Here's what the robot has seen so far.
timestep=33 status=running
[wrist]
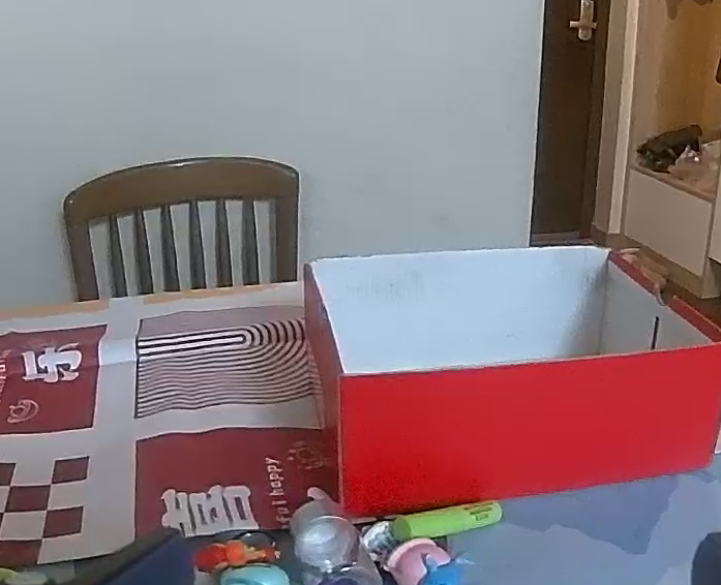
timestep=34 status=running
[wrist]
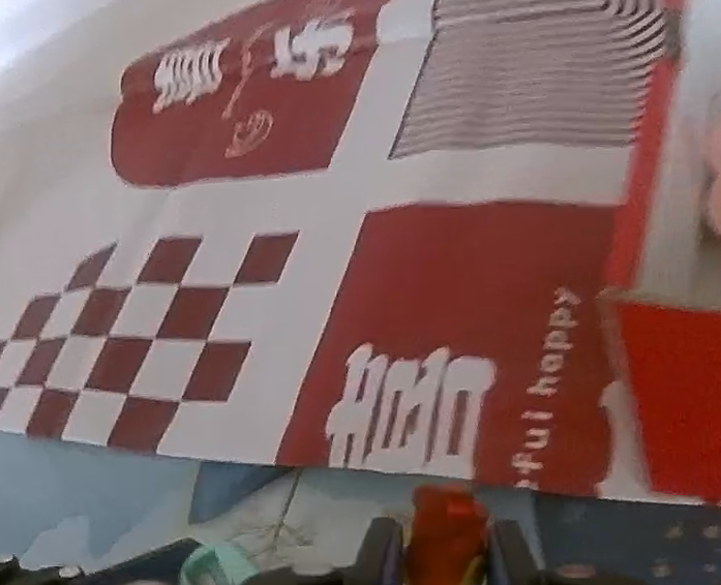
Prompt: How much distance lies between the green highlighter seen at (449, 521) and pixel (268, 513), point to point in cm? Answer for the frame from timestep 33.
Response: 12.1

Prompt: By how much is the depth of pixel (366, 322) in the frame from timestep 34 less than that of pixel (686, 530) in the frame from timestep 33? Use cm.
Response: 15.1

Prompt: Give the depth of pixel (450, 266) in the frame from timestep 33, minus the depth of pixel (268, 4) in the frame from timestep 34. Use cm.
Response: 10.0

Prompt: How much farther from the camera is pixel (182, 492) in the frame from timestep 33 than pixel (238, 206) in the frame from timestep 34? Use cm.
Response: 9.1

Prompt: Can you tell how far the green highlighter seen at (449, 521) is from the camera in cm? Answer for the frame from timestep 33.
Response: 45.7

